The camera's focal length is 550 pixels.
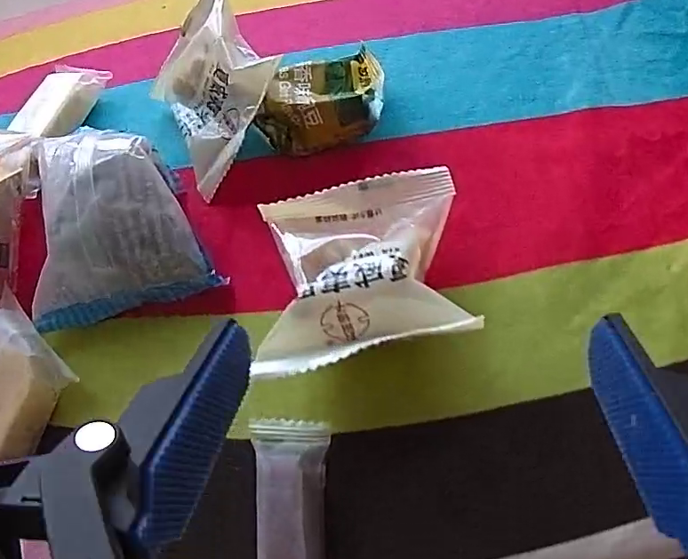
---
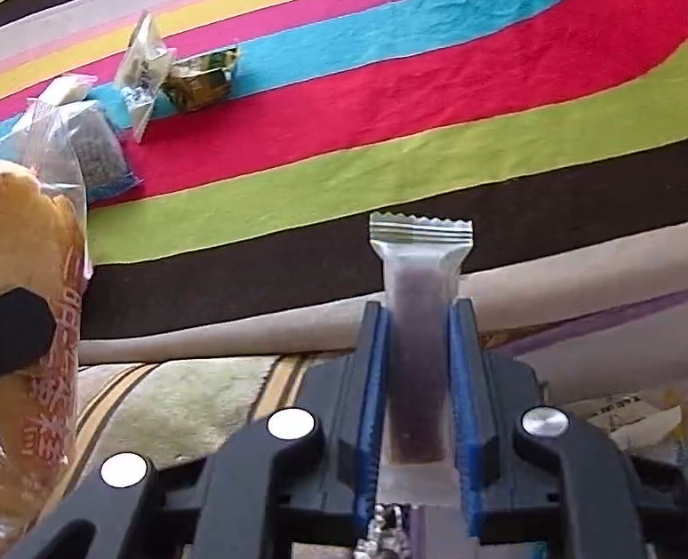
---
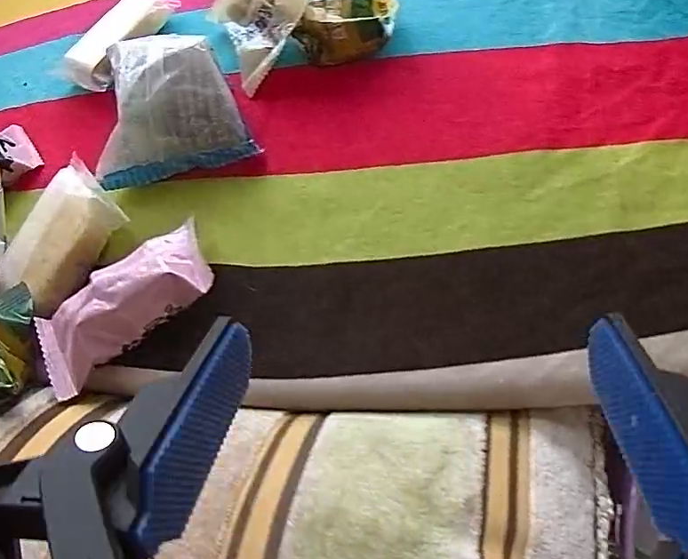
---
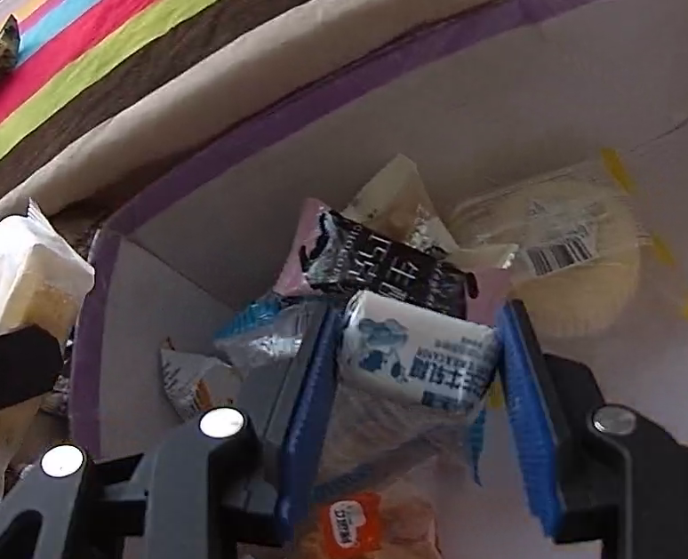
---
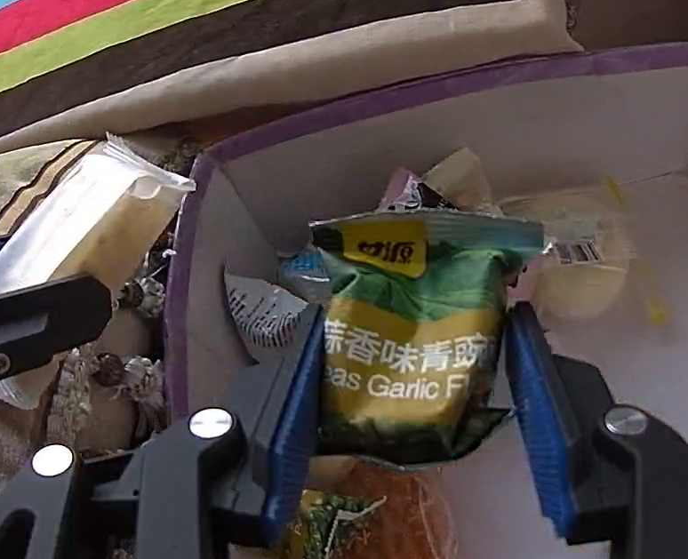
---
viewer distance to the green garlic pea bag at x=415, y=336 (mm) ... 112
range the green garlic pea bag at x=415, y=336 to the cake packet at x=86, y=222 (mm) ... 92
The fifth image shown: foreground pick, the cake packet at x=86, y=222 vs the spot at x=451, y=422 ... spot at x=451, y=422
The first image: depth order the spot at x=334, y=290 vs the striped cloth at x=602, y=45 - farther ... striped cloth at x=602, y=45
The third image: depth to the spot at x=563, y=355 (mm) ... 175
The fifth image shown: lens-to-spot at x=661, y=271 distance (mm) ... 288
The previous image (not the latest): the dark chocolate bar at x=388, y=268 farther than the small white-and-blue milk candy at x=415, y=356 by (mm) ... 75
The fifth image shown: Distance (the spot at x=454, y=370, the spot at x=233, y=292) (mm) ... 172
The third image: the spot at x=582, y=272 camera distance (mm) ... 186
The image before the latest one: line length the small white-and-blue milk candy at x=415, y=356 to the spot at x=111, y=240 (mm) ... 161
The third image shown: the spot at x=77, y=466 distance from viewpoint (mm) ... 74
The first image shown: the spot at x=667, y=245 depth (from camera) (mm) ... 166
